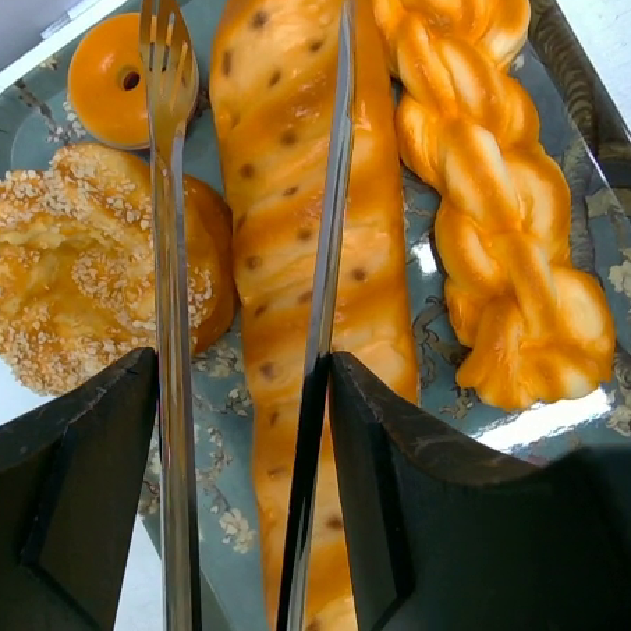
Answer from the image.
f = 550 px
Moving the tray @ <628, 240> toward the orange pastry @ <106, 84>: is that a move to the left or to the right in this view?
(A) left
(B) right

(A)

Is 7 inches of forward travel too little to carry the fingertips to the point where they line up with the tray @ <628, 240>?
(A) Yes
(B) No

(B)

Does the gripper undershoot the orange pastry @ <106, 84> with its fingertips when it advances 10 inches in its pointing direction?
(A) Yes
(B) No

(B)

